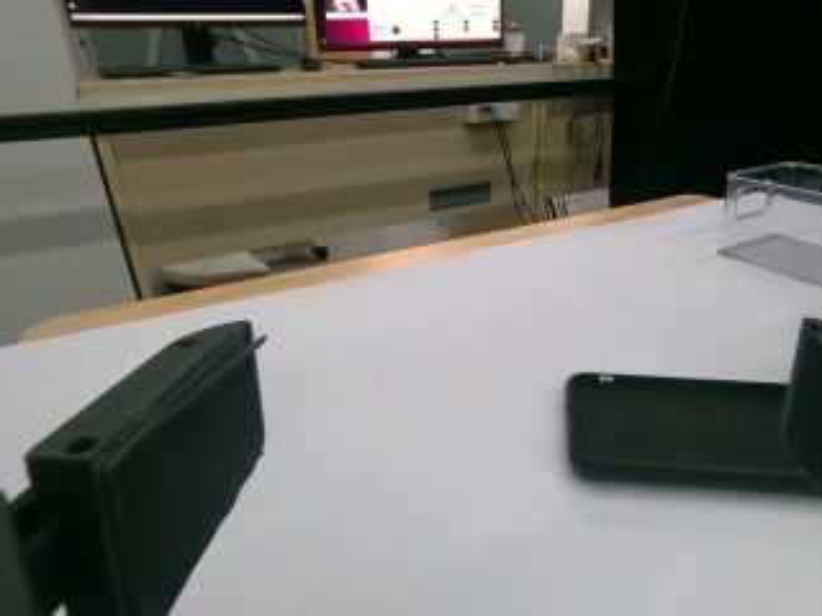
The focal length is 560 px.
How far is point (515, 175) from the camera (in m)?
1.783
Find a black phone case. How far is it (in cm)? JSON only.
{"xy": [661, 429], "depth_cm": 27.8}
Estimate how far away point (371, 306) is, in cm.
42.7
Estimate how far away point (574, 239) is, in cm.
55.8
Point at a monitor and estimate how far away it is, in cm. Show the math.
Position in the image: (402, 26)
Endpoints: (317, 28), (502, 28)
Apparent span = 502 - 317 = 185 px
True span ≈ 60.6 cm
Depth = focal length · true span / apparent span = 560 · 60.6 / 185 = 183.4 cm
